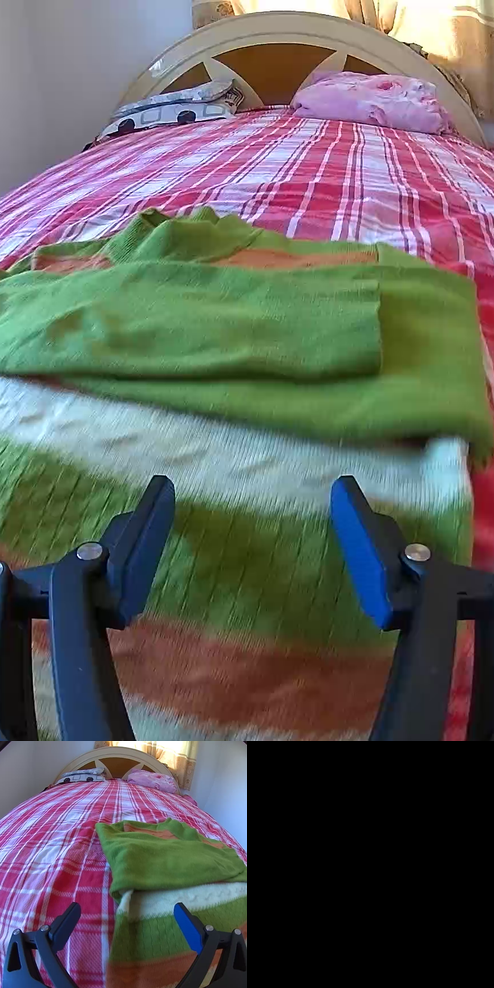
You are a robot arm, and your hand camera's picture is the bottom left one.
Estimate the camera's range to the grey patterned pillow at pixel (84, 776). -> 965 millimetres
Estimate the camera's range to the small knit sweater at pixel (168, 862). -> 161 millimetres
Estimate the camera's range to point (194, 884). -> 139 millimetres
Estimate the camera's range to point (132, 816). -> 317 millimetres
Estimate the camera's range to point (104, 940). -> 96 millimetres
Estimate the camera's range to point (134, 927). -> 106 millimetres
